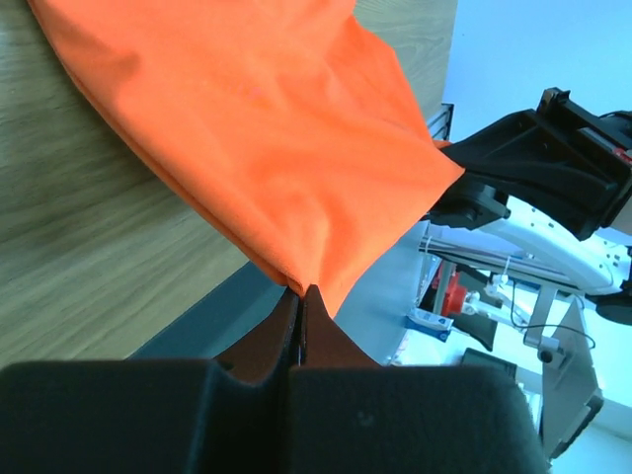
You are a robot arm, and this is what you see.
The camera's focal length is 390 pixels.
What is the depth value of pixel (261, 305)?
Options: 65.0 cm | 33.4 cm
33.4 cm
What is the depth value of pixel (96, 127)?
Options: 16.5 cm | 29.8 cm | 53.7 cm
16.5 cm
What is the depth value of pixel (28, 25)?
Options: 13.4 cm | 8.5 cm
13.4 cm
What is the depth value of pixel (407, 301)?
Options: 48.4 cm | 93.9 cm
93.9 cm
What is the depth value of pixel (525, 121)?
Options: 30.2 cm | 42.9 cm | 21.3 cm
30.2 cm
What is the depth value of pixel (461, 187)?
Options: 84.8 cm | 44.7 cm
44.7 cm
